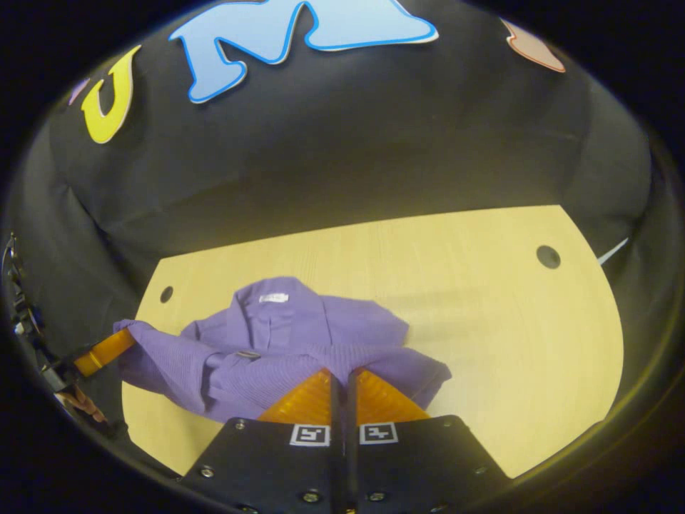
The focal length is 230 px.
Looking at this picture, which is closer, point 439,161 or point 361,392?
point 361,392

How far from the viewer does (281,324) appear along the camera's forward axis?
34.5cm

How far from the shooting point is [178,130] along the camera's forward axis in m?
0.26

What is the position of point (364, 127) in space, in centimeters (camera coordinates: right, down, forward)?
(3.2, -21.0, 27.8)

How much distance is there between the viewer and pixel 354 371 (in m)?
0.12

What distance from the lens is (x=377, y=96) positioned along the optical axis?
0.23 m

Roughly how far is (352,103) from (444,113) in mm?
132

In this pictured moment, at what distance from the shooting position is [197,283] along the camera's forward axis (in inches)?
18.82

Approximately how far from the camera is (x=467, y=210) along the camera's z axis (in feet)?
1.34

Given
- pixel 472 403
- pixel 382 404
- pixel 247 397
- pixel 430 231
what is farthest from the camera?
pixel 430 231

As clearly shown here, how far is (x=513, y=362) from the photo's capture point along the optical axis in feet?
0.68

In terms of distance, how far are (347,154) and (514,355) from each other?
1.340 ft

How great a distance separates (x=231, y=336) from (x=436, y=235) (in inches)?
16.53

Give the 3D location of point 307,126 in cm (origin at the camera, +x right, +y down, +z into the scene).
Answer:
(-5.1, -21.4, 27.8)

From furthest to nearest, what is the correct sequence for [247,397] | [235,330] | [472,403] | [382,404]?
[235,330] > [472,403] > [247,397] > [382,404]

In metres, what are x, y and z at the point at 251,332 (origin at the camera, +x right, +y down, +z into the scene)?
(-0.155, 0.144, 0.347)

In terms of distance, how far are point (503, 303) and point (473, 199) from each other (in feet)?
0.77

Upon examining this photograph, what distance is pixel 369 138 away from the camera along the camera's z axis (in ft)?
0.96

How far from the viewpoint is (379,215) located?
0.44 m

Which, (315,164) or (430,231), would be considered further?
(430,231)

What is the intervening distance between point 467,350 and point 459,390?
0.06 m

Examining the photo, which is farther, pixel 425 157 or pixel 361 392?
pixel 425 157

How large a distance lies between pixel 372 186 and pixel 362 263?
0.15 meters
